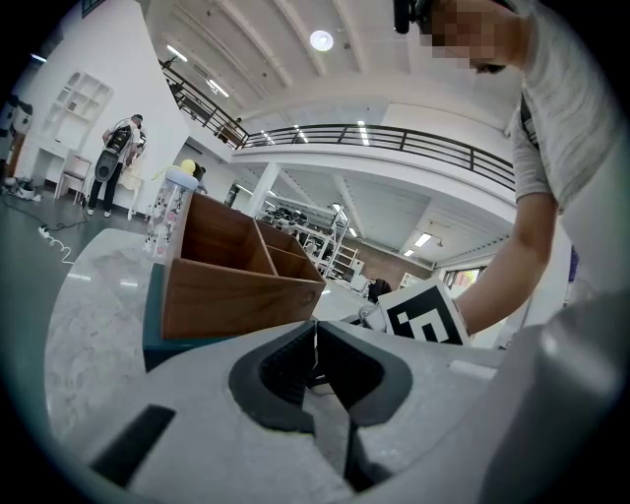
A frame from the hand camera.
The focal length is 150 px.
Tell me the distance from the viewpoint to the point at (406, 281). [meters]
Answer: about 5.41m
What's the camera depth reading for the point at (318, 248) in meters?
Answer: about 2.96m
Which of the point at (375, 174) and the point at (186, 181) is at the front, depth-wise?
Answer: the point at (186, 181)
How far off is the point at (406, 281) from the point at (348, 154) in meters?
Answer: about 5.30m
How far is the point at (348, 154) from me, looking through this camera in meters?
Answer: about 2.37m
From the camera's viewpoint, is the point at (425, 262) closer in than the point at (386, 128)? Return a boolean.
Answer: false
